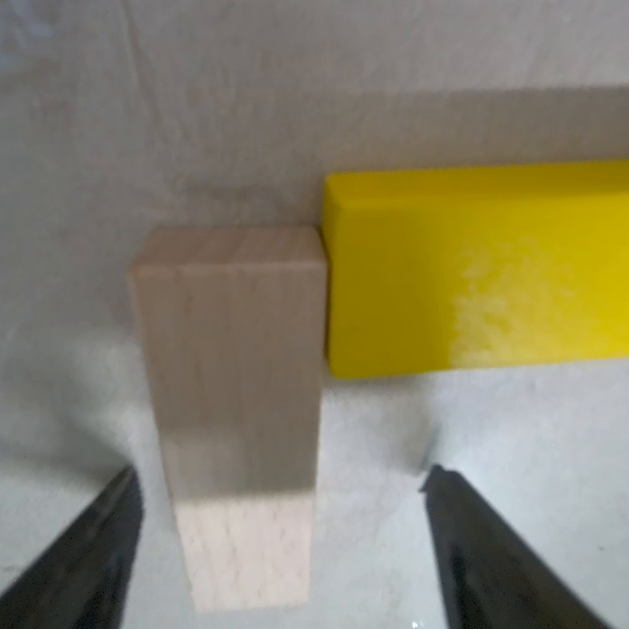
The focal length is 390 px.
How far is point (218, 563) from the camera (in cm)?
8.5
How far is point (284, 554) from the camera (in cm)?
8.5
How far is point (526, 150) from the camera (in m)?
0.063
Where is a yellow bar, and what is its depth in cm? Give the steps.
Position in the image: (577, 260)
Edges: (595, 162), (604, 357)
Apparent span = √((604 − 595)² + (357 − 162)²) = 195 px
Actual span ≈ 3.0 cm
Depth = focal length × actual span ÷ apparent span = 390 × 3.0 ÷ 195 = 6.0 cm
